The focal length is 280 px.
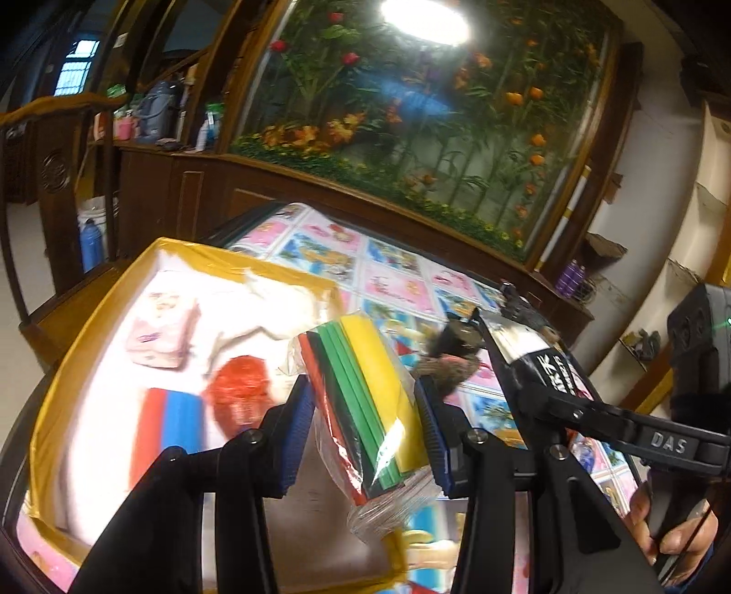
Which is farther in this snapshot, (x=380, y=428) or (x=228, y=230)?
(x=228, y=230)

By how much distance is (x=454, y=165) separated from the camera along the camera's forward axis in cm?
126.5

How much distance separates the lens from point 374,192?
1323 mm

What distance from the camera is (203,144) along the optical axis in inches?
43.22

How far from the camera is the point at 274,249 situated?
1.411 feet

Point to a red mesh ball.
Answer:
[240, 393]

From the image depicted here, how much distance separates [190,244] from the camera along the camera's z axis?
10.62 inches

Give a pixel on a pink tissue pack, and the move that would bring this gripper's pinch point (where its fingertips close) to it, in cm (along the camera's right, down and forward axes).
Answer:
(162, 338), offset (-15.9, -1.0, 4.7)

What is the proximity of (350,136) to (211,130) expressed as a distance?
74.2 centimetres

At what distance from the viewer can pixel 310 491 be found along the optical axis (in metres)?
0.167

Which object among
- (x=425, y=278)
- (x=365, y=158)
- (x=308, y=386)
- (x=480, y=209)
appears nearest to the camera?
(x=308, y=386)

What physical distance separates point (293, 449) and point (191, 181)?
1522 mm

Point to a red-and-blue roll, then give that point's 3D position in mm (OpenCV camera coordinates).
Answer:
[169, 439], at (-126, 85, 133)

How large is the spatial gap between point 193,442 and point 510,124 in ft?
5.467

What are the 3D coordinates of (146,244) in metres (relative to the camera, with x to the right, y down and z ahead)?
(-1.242, -0.355, 1.202)

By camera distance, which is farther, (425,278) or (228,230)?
(425,278)

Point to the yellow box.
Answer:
(70, 382)

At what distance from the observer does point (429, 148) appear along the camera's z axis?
1.218 metres

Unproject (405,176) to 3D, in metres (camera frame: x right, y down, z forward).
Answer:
(0.204, -0.664, 1.300)

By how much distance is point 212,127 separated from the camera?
1.074 m

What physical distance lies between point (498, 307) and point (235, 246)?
596 millimetres
